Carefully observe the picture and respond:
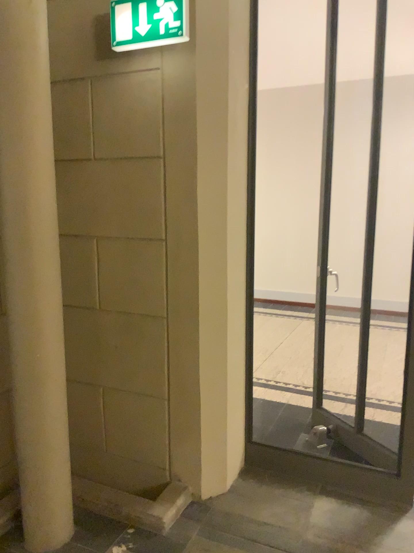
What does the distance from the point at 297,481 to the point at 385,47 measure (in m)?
2.75

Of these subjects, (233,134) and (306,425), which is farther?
(306,425)

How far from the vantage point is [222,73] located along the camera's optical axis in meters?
2.09

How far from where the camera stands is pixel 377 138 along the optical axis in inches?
82.4

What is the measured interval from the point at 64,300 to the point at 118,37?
1349 mm

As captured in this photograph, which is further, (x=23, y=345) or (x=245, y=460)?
(x=245, y=460)

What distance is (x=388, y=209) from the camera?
9.36 ft

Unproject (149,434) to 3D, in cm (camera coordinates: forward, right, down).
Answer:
(241, -30, 86)

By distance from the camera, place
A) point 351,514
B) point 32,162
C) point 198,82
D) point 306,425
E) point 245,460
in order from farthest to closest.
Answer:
1. point 306,425
2. point 245,460
3. point 351,514
4. point 198,82
5. point 32,162

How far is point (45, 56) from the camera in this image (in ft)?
5.76

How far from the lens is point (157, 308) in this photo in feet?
7.50

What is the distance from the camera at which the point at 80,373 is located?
2545 mm

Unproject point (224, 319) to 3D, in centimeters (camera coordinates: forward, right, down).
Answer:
(228, 9, 24)

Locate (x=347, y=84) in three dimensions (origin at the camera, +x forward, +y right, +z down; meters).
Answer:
(3.19, 0.98, -1.29)

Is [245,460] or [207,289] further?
[245,460]

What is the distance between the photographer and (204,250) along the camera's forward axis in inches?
85.5

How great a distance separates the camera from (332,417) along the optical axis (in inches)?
115

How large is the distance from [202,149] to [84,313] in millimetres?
1084

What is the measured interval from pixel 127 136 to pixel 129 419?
1459 mm

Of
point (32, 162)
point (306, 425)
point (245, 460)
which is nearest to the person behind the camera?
point (32, 162)

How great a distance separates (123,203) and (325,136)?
1.29 meters

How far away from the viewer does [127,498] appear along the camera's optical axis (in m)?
2.24

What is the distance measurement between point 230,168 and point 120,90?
0.64 meters
